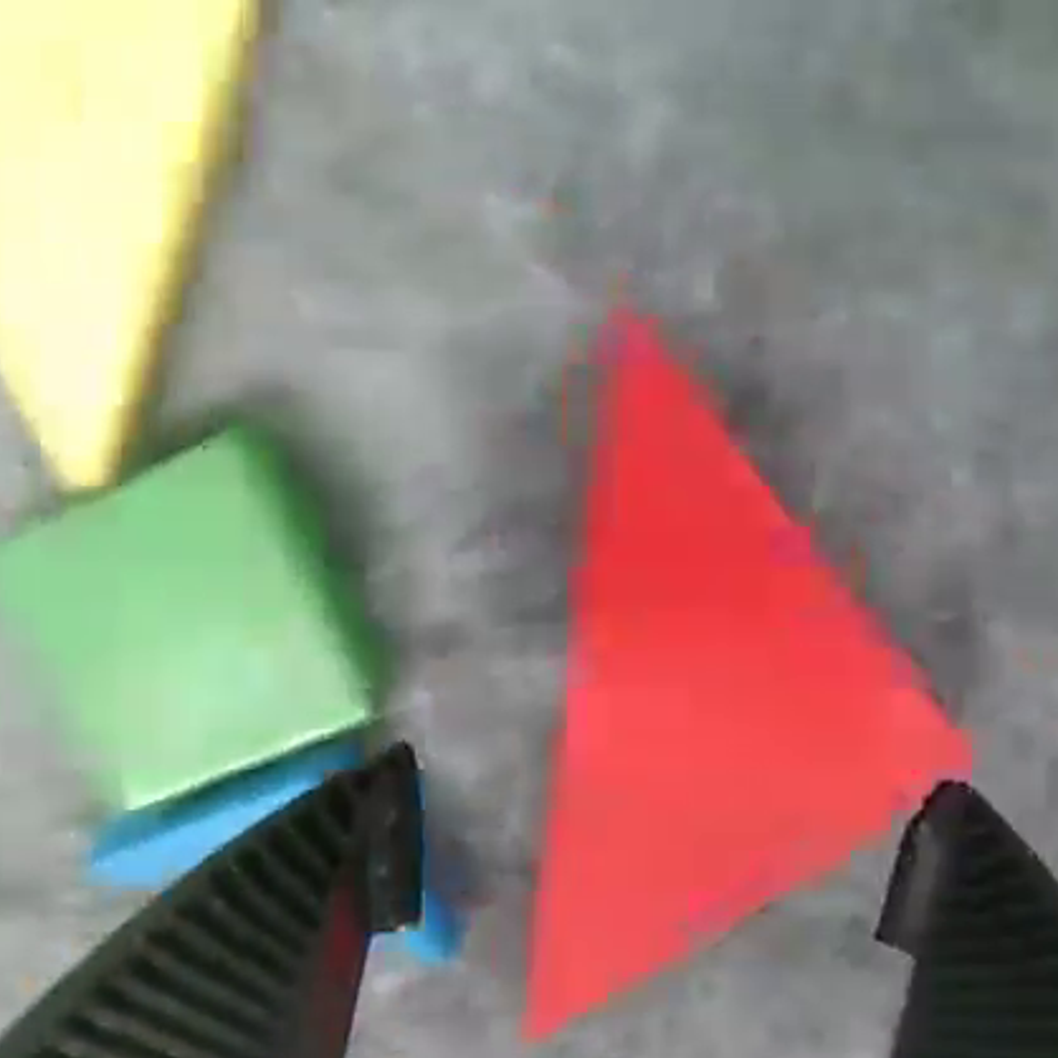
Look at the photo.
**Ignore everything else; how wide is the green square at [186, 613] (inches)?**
1.4 inches.

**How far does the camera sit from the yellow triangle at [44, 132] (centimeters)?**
11.1 centimeters.

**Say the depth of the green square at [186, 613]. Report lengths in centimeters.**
12.9 centimeters.

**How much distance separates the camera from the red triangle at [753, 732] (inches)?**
5.5 inches.

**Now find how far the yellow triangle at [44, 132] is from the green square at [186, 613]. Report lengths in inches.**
2.0 inches.

